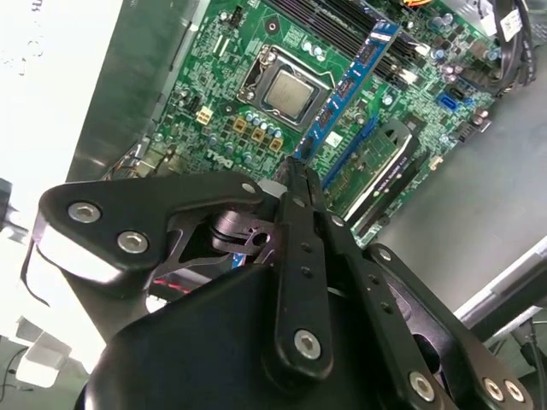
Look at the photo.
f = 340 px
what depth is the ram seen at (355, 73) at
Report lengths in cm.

17.3 cm

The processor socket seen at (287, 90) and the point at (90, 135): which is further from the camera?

The processor socket seen at (287, 90)

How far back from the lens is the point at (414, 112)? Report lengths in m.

0.294 m

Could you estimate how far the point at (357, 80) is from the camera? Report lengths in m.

0.170 m

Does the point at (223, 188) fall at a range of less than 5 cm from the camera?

No

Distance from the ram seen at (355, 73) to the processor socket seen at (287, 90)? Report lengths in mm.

116 mm

